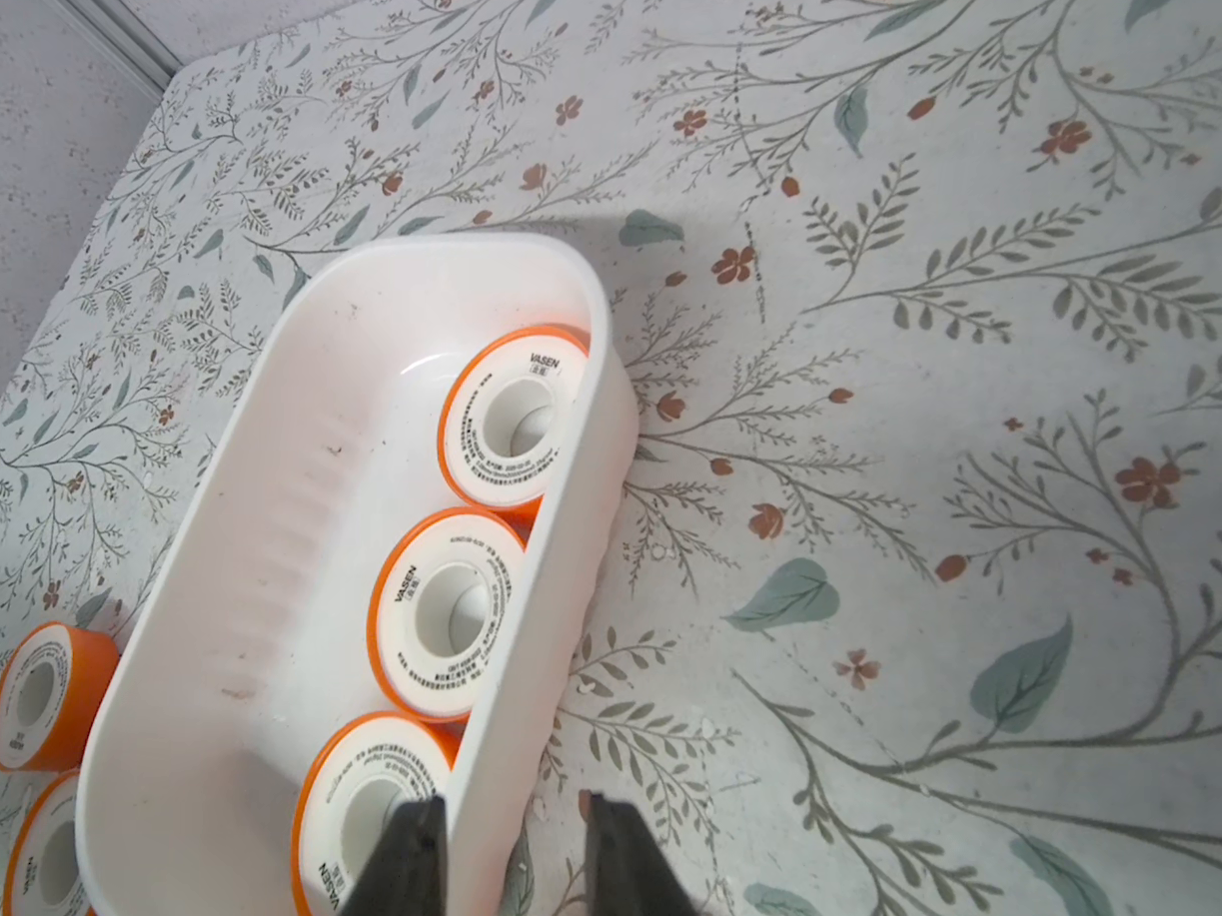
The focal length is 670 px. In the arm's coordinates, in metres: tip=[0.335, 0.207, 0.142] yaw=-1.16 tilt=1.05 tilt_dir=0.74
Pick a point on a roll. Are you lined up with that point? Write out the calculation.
Roll: at (384, 763)
Where the gripper would land if it went straight down: (737, 850)
Gap right in the image ≈ -0.110 m
Gap up in the image ≈ 0.024 m
Image right, in the arm's axes = (cos(yaw), sin(yaw)) = (cos(-1.16), sin(-1.16)) = (0.399, -0.917)
Image up, in the arm's axes = (-sin(yaw), cos(yaw)) = (0.917, 0.399)
Move = gap right × image right + gap up × image up = -0.110 × (0.399, -0.917) + 0.024 × (0.917, 0.399) = (-0.022, 0.110) m
New position = tip + move = (0.335, 0.207) + (-0.022, 0.110) = (0.313, 0.317) m
Length of the move = √((-0.022)² + 0.110²) = 0.112 m
Lined up (within 0.02 m)? 0.112 ≥ 0.02, so no
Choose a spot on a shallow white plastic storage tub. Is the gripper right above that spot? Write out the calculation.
Shallow white plastic storage tub: at (244, 676)
Where the gripper would land if it went straight down: (737, 850)
Gap right in the image ≈ -0.200 m
Gap up in the image ≈ 0.062 m
Image right, in the arm's axes = (cos(yaw), sin(yaw)) = (cos(-1.16), sin(-1.16)) = (0.399, -0.917)
Image up, in the arm's axes = (-sin(yaw), cos(yaw)) = (0.917, 0.399)
Move = gap right × image right + gap up × image up = -0.200 × (0.399, -0.917) + 0.062 × (0.917, 0.399) = (-0.023, 0.208) m
New position = tip + move = (0.335, 0.207) + (-0.023, 0.208) = (0.312, 0.415) m
Length of the move = √((-0.023)² + 0.208²) = 0.209 m
Lined up (within 0.02 m)? 0.209 ≥ 0.02, so no
